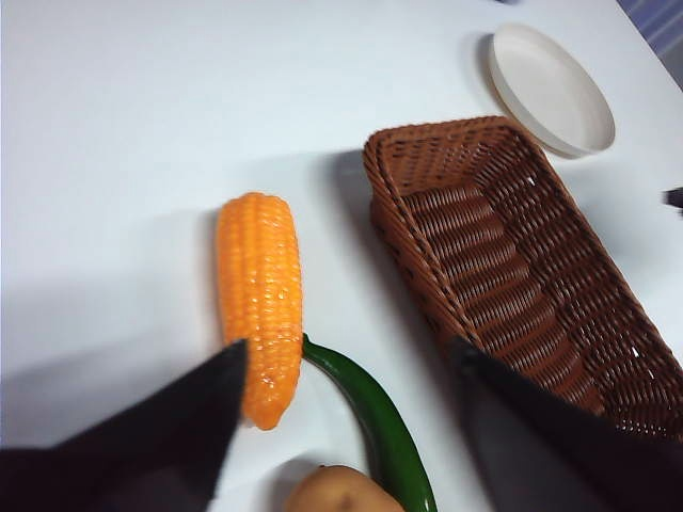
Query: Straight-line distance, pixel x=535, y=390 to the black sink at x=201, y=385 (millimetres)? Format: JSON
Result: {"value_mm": null}
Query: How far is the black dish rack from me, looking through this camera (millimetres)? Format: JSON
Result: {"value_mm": null}
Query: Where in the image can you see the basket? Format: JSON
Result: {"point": [523, 268]}
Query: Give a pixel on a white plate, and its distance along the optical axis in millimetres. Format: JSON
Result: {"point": [550, 90], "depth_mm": 640}
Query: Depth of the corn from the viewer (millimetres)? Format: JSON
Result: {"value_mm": 253}
